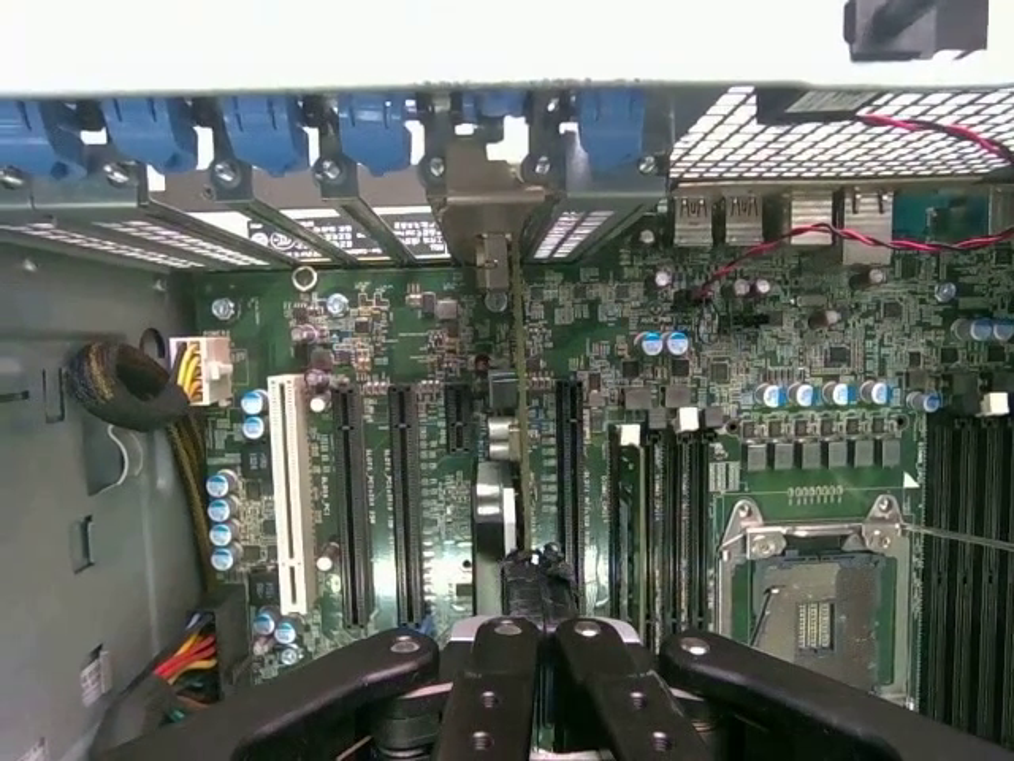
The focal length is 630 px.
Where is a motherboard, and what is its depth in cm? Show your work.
Position in the image: (716, 452)
Edges: (208, 437), (925, 465)
Size in pixels = sqrt((925 - 208)^2 + (465 - 437)^2) = 718 px
Physical size ≈ 27.3 cm
Depth = focal length * physical size / size in pixels = 630 * 27.3 / 718 = 24.0 cm
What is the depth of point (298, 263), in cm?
22.0
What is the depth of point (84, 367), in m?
0.166
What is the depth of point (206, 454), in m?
0.230
